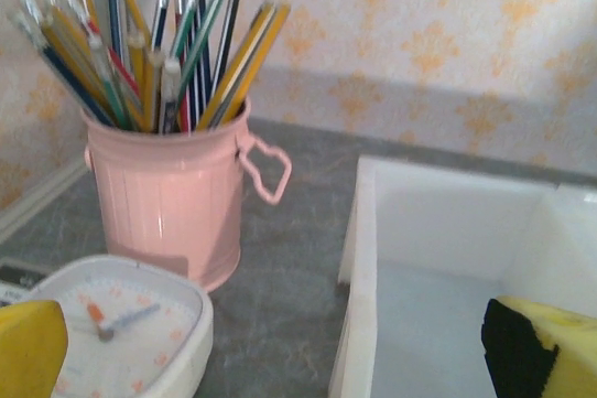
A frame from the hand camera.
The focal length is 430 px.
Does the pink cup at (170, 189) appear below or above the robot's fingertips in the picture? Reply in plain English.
The pink cup at (170, 189) appears above the robot's fingertips in the picture.
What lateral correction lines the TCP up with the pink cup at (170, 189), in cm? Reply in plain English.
The lateral move that lines the hand up with the pink cup at (170, 189) is 5.1 centimetres to the left.
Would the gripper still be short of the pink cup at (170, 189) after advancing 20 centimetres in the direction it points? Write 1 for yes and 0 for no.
0
